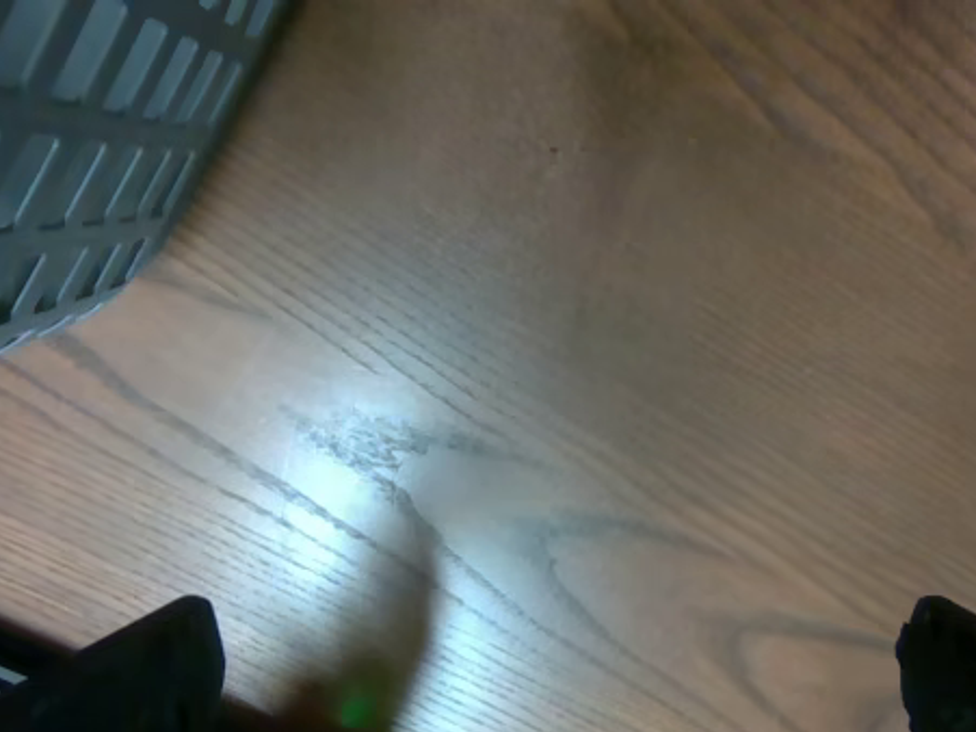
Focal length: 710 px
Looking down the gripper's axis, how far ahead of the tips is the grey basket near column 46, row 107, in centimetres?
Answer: 10.1 cm.
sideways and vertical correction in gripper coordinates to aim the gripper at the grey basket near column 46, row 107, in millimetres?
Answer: Aligning the claw with the grey basket near column 46, row 107 in the gripper frame takes 116 mm to the left and 60 mm up.
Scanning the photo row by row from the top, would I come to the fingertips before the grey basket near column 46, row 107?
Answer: No.
